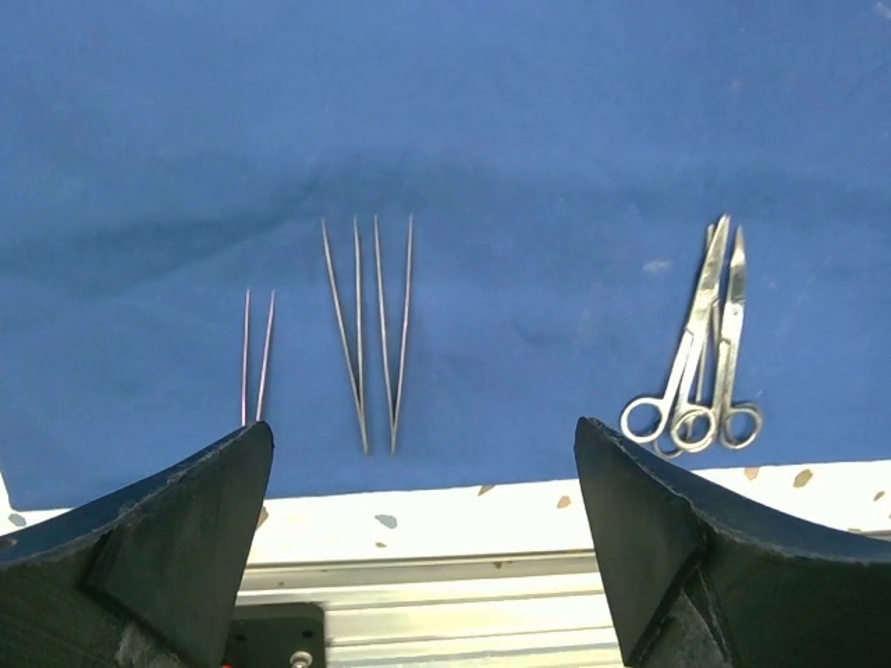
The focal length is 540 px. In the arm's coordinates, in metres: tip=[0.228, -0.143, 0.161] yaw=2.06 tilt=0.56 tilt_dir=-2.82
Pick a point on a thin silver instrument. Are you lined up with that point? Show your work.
Thin silver instrument: pixel (394, 400)
Where the gripper would land: (407, 306)
Gap right in the image ~ -0.008 m
Gap up in the image ~ -0.053 m
Image right, in the arm's axes = (cos(yaw), sin(yaw)) = (cos(2.06), sin(2.06)) = (-0.470, 0.883)
Image up, in the arm's axes = (-sin(yaw), cos(yaw)) = (-0.883, -0.470)
Move = gap right * image right + gap up * image up = -0.008 * (-0.470, 0.883) + (-0.053) * (-0.883, -0.470) = (0.051, 0.018) m
New position = tip + move = (0.228, -0.143) + (0.051, 0.018) = (0.279, -0.125) m
Length of the move = sqrt(0.051**2 + 0.018**2) = 0.054 m
Lined up (within 0.02 m)? 0.054 >= 0.02, so no
